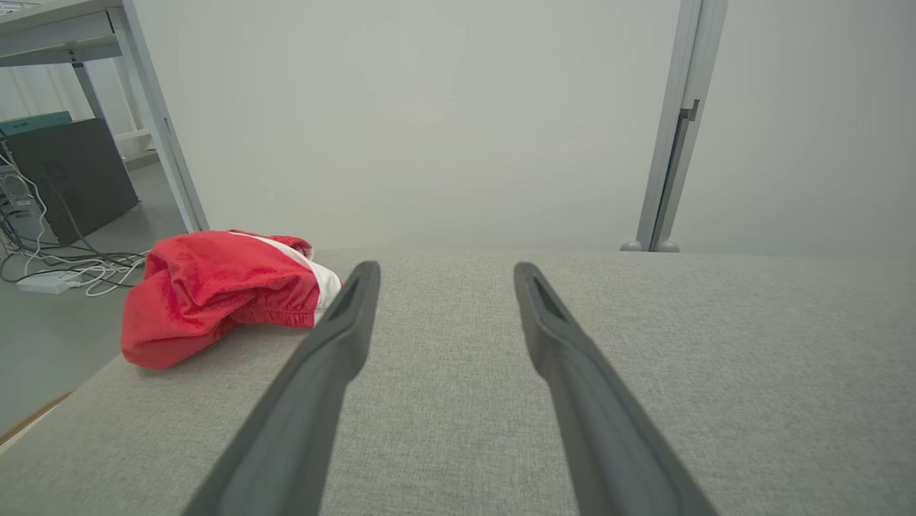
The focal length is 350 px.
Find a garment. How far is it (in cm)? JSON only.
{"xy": [227, 278], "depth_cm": 25.9}
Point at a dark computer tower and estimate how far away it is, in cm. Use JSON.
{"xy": [74, 156], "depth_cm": 135.9}
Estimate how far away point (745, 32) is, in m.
0.512
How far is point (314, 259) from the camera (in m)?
0.427
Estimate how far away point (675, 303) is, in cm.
30.4
